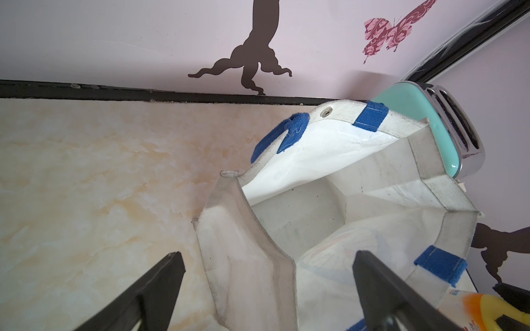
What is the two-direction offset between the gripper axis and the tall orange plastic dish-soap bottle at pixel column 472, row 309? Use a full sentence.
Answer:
You point straight at the tall orange plastic dish-soap bottle at pixel column 472, row 309 after moving 0.275 metres to the right and 0.193 metres down.
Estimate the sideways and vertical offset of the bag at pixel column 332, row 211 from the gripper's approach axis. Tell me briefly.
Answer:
Move 0.154 metres to the right and 0.212 metres down.
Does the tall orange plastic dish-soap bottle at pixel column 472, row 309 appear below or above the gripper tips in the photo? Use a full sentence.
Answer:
In the photo, the tall orange plastic dish-soap bottle at pixel column 472, row 309 is below the gripper tips.
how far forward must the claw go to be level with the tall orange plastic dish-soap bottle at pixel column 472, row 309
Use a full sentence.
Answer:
Measured along the approach axis, the fingertips are short of the tall orange plastic dish-soap bottle at pixel column 472, row 309 by 0.073 metres.
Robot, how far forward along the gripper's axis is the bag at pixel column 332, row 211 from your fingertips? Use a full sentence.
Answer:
Depth-wise, along the approach, the bag at pixel column 332, row 211 lies in front of the fingers by 0.272 metres.
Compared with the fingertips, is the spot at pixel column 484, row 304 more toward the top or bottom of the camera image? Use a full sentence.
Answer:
The spot at pixel column 484, row 304 is closer to the bottom edge than the fingertips.
